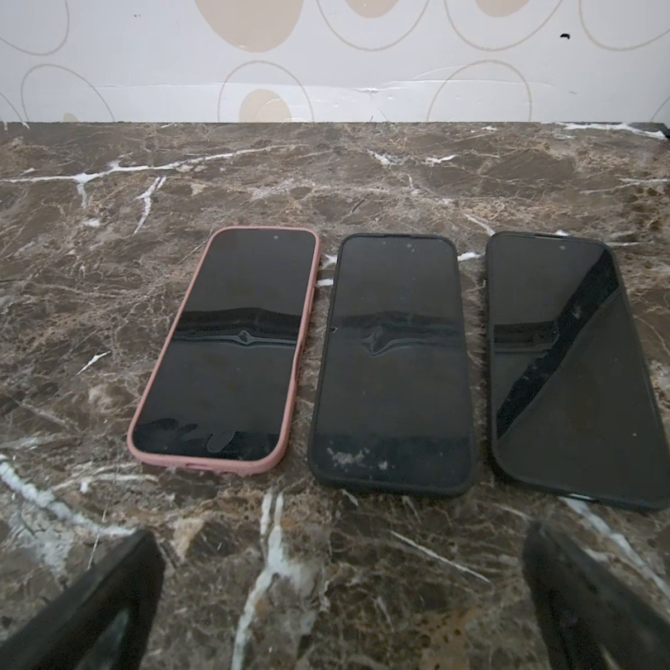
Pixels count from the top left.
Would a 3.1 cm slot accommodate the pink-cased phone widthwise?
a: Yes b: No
b: No
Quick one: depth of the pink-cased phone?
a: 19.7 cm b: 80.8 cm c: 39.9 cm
a: 19.7 cm
